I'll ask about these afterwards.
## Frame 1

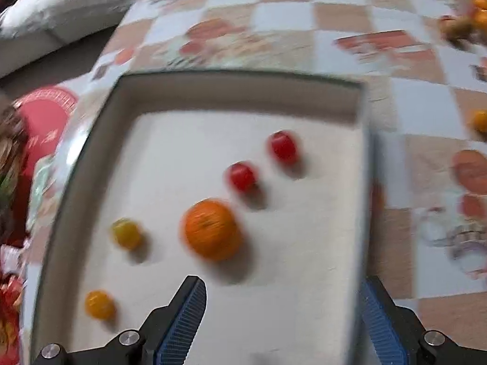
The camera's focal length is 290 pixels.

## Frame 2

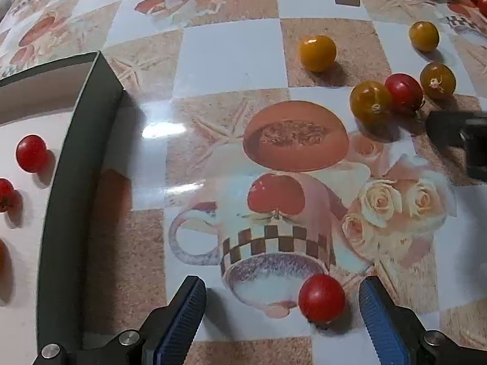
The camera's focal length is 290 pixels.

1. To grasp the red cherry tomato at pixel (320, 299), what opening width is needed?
About 0.8 inches.
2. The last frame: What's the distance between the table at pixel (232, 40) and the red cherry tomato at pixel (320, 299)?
About 6.2 inches.
